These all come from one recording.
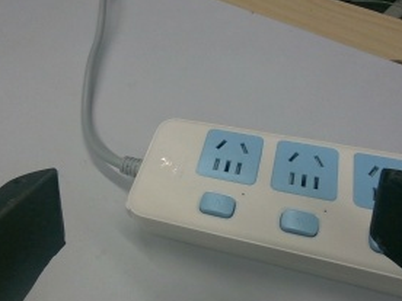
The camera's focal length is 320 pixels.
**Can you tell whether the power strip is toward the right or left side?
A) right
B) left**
A)

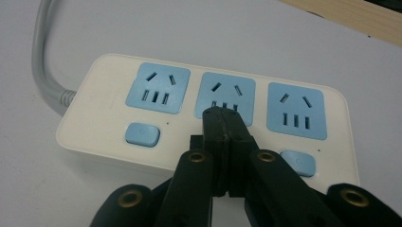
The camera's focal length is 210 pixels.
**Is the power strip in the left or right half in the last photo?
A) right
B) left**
B)

